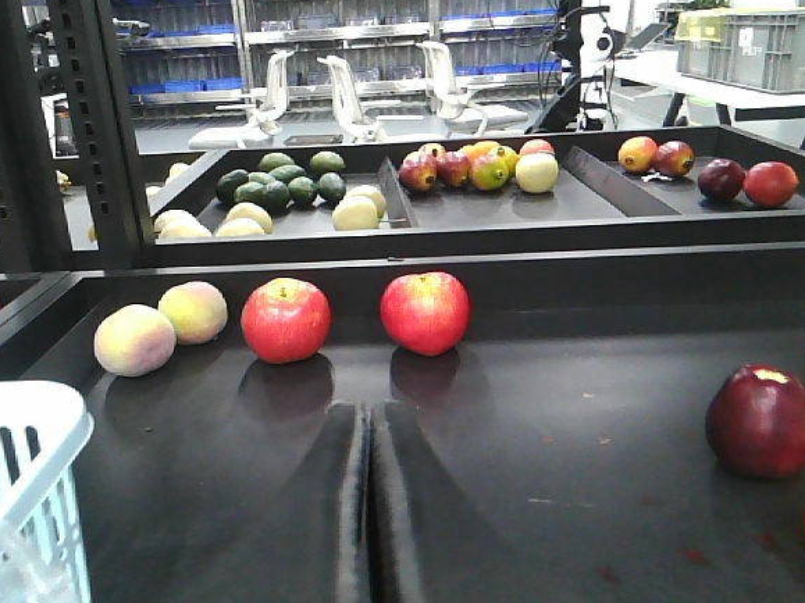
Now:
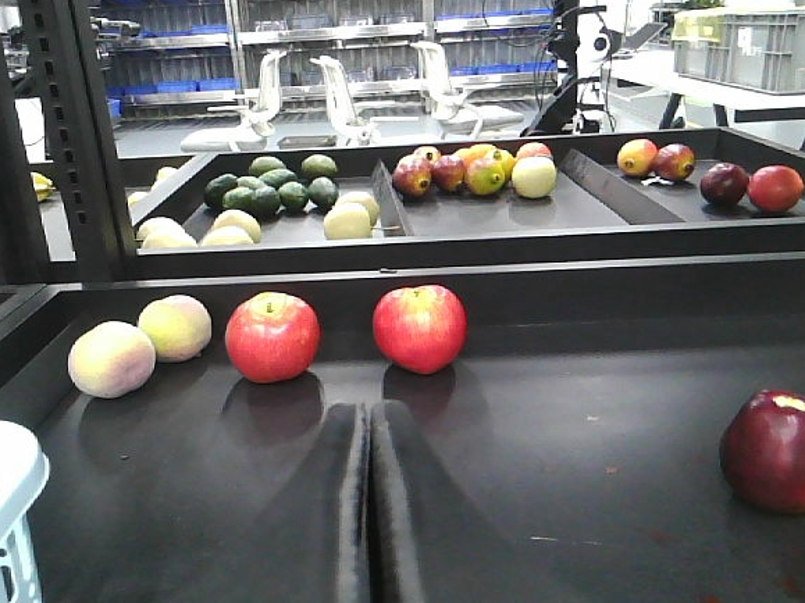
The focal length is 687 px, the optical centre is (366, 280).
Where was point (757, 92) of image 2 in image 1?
[758, 91]
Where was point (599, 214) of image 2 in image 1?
[600, 208]
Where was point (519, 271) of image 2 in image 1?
[520, 260]
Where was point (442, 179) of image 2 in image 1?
[447, 175]
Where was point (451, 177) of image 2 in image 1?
[456, 172]
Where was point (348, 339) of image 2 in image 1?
[357, 323]
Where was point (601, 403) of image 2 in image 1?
[597, 382]
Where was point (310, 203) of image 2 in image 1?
[319, 198]
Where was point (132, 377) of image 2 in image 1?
[154, 356]
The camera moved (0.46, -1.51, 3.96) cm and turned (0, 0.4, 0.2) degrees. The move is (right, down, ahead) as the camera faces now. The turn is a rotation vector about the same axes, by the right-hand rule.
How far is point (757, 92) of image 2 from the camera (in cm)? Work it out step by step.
Same point in image 1: (758, 91)
Lens distortion: small
With the camera's turn undone = (758, 91) rotated by (0, -0.4, -0.2) degrees = (751, 90)
Parallax in x = 751 − 757 = -6 px, too small to triangulate
Depth by eye ≈ 204.5 cm
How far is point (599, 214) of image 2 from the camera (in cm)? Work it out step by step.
Same point in image 1: (600, 208)
Lens distortion: small
With the camera's turn undone = (600, 208) rotated by (0, -0.4, -0.2) degrees = (594, 207)
Parallax in y = 207 − 214 = -7 px, too small to triangulate
Depth by eye ≈ 121.7 cm
